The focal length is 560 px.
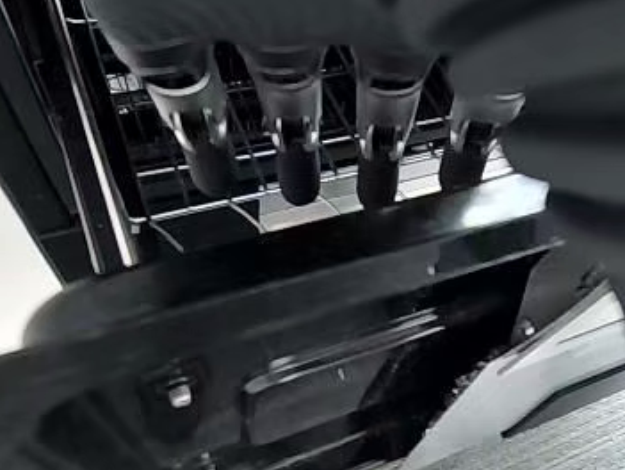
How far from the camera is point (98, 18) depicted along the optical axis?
8.6 centimetres

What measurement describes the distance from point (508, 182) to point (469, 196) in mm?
11

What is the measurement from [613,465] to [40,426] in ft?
2.500

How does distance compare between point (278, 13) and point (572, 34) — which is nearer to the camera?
point (572, 34)

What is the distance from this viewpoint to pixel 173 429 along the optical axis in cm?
18.3

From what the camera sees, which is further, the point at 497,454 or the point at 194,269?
the point at 497,454

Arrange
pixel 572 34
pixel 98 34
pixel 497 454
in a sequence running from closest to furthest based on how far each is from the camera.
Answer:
1. pixel 572 34
2. pixel 98 34
3. pixel 497 454

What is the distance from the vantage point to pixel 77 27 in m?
0.266

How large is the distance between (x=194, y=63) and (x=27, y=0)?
18.5 cm

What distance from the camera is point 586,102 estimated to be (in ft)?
0.164

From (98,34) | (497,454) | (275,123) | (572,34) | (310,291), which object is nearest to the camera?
(572,34)

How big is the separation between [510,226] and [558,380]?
5.21 inches

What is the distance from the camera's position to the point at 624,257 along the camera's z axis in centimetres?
6.1

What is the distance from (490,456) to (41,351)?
69.2 centimetres

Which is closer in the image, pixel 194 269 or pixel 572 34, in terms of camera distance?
pixel 572 34

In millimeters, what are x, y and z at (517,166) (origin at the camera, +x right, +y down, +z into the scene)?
(24, -8, 65)

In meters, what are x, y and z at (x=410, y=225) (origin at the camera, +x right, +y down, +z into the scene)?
(0.021, -0.002, 0.115)

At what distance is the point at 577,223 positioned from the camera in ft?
0.214

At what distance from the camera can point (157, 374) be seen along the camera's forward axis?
15.5 cm

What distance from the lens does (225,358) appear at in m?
0.161

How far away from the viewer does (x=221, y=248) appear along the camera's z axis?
3.51 inches

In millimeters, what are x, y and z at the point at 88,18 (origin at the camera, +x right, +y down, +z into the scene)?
(-95, -92, 269)

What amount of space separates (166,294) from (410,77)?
2.76 inches
